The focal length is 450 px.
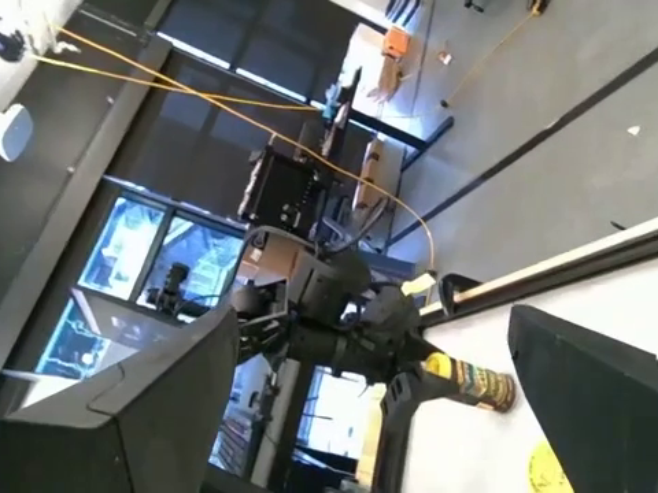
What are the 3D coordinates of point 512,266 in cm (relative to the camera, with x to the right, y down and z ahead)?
(84.8, 9.2, 204.7)

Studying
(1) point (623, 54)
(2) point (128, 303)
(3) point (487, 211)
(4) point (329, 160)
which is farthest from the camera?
(4) point (329, 160)

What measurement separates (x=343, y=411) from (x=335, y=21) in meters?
3.913

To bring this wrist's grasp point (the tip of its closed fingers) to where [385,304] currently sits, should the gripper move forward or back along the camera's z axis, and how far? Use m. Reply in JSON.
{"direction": "forward", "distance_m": 0.375}

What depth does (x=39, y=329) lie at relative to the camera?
316.4cm

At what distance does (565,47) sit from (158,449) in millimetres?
2716

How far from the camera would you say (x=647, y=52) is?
5.608 feet

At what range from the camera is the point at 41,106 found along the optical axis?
136.08 inches

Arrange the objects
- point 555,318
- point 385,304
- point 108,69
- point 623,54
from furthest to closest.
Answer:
point 108,69 > point 623,54 > point 385,304 > point 555,318

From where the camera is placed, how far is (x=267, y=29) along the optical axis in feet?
14.680

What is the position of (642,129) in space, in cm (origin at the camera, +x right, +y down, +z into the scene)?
(115.3, -43.1, 160.8)

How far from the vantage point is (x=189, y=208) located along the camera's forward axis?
3.608m

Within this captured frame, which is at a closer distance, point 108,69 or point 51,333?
point 51,333

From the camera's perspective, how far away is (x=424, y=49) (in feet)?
14.718

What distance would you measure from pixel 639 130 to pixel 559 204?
0.400 meters

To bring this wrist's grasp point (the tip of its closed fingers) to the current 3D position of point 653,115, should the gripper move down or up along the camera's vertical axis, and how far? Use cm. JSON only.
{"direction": "up", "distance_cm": 49.4}

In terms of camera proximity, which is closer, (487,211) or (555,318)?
(555,318)

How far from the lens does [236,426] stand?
3.841 ft

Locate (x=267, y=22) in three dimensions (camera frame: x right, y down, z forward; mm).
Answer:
(-616, -2262, 4490)

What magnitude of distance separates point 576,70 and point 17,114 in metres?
2.619

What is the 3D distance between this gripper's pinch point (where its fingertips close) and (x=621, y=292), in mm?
449

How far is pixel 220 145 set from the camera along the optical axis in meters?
3.821

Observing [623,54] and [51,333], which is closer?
[623,54]

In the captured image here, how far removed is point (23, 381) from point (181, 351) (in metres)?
3.765

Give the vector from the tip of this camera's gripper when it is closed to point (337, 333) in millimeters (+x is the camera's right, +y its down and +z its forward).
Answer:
(-2, 75, 374)

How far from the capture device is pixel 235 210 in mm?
3726

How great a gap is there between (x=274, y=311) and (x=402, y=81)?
187.35 inches
